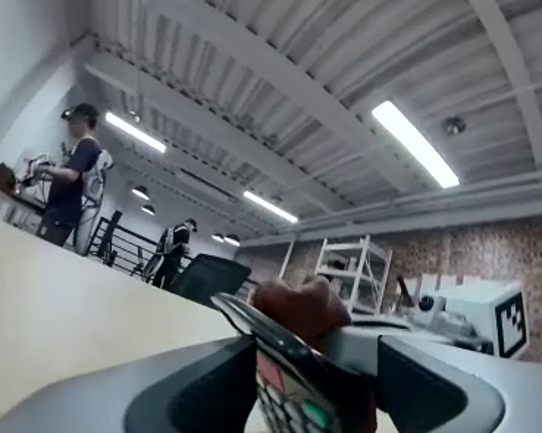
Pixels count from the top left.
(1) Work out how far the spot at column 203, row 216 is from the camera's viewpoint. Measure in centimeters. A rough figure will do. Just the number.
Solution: 523
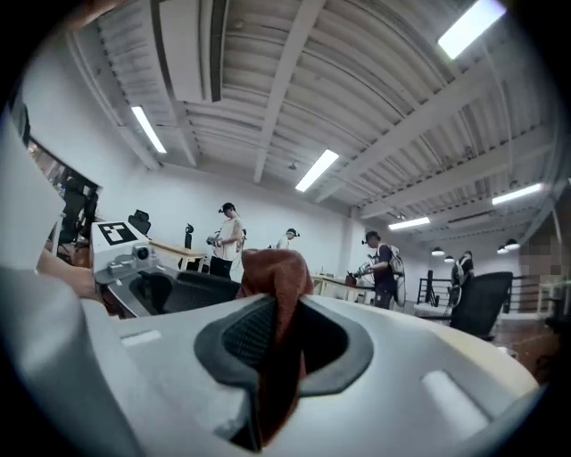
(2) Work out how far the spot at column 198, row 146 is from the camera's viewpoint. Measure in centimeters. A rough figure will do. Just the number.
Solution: 267
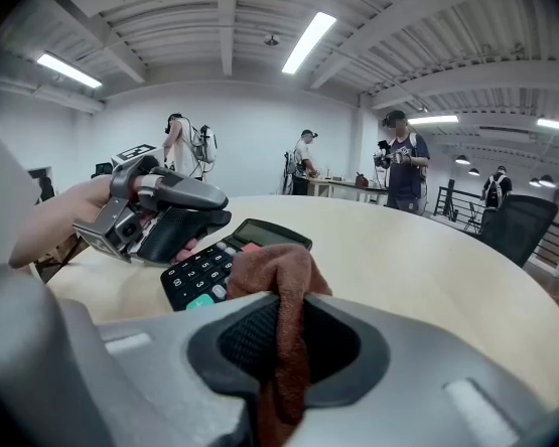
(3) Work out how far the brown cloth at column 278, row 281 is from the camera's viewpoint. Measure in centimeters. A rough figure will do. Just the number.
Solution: 10
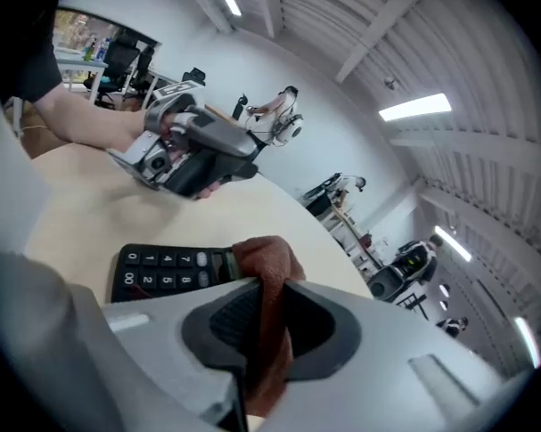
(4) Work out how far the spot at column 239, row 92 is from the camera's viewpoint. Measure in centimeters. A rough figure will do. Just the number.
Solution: 228
